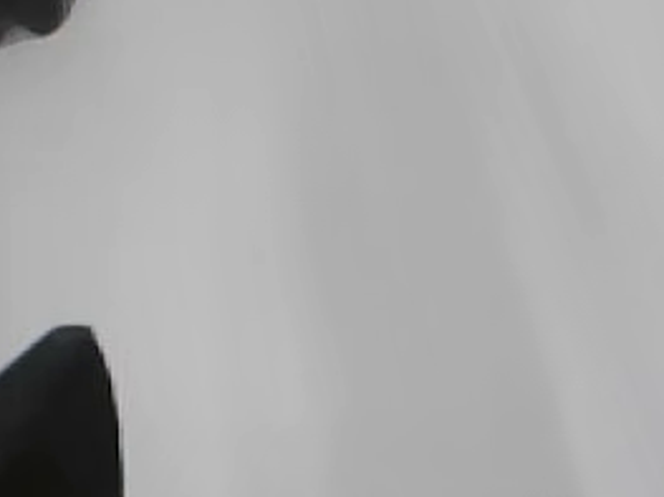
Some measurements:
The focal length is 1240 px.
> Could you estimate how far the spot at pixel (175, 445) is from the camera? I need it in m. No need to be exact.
0.38 m
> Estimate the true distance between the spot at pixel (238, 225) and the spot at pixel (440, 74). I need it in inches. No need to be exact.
4 in
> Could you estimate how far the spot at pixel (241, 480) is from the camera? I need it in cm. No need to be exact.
37 cm
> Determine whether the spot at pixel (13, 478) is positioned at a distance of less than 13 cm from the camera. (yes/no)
Yes
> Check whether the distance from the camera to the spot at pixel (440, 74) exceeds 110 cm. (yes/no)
No
